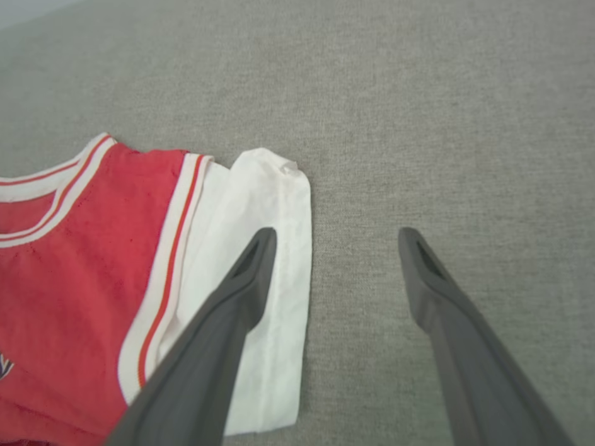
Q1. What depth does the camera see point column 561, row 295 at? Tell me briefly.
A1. Estimated at 118 millimetres.

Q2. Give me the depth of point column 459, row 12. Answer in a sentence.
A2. It's roughly 189 millimetres from the lens.

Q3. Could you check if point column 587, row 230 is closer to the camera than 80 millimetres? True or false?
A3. false

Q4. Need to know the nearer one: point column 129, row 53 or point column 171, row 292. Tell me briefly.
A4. Going with point column 171, row 292.

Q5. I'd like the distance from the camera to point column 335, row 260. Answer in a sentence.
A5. It's roughly 154 millimetres from the lens.

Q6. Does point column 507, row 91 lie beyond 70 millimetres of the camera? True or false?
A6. true

